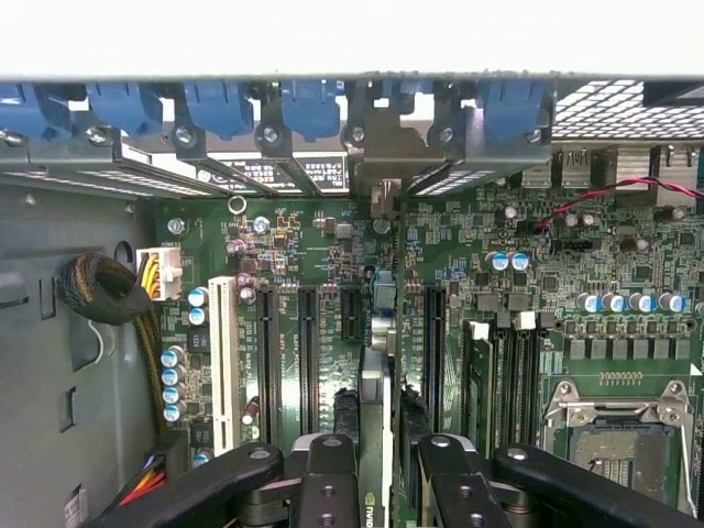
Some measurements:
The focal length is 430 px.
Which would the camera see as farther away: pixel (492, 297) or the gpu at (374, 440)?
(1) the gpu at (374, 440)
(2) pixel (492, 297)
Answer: 2
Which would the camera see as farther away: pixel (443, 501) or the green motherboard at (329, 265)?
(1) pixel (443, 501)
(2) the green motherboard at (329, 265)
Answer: 2
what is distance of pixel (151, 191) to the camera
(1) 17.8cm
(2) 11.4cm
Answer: 1
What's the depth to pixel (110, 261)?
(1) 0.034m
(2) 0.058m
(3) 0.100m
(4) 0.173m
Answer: 4
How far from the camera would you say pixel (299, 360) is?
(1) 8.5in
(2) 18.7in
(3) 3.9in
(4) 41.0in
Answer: 1
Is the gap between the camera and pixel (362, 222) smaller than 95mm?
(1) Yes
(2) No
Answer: 2
